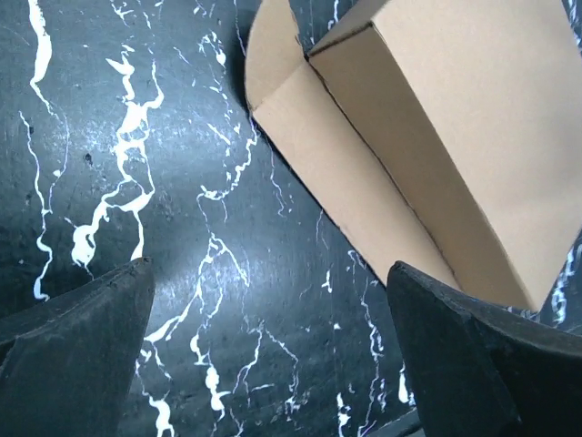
Query: Along the line the hand is pointing, how far ahead of the fingertips does the cardboard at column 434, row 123 lie? (Unit: cm) Answer in JSON.
Result: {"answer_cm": 11.2}
Query: am i left of the cardboard
Answer in JSON.
Result: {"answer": true}
